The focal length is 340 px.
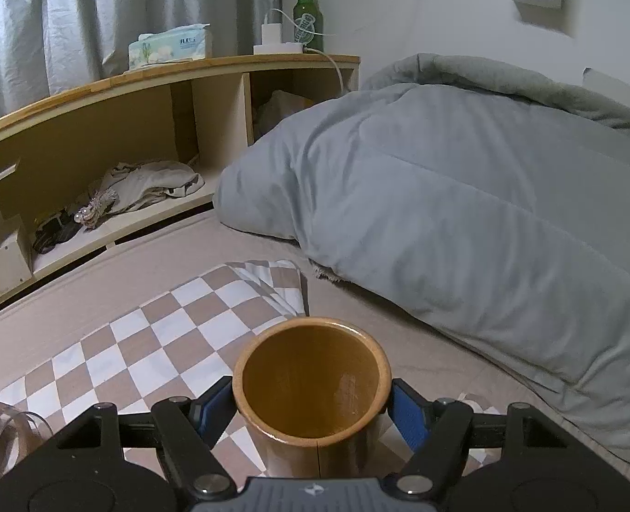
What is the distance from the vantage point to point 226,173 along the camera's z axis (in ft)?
1.956

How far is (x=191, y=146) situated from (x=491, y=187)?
0.770 meters

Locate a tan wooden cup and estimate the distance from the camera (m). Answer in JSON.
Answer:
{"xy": [313, 384], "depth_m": 0.173}

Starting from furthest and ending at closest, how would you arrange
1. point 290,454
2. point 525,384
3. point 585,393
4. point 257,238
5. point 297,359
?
point 257,238 → point 525,384 → point 585,393 → point 297,359 → point 290,454

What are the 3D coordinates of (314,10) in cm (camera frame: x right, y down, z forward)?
(0.0, -70.3, 79.4)

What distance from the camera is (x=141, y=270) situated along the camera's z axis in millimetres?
503

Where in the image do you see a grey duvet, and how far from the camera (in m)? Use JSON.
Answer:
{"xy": [475, 206], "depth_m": 0.363}

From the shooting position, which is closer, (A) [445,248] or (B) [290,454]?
(B) [290,454]

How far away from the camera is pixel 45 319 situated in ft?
1.284

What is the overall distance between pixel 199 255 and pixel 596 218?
57.8cm

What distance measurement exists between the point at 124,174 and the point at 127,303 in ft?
1.115

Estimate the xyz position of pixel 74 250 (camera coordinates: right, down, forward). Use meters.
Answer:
(-0.435, -0.025, 0.515)

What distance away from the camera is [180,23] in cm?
73.4

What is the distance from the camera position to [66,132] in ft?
1.968

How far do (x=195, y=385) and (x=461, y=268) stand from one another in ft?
0.987

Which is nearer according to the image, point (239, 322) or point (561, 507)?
point (561, 507)

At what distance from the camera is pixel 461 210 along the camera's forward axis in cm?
37.0

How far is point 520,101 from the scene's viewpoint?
48.9 centimetres

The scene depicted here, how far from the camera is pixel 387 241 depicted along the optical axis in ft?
1.361
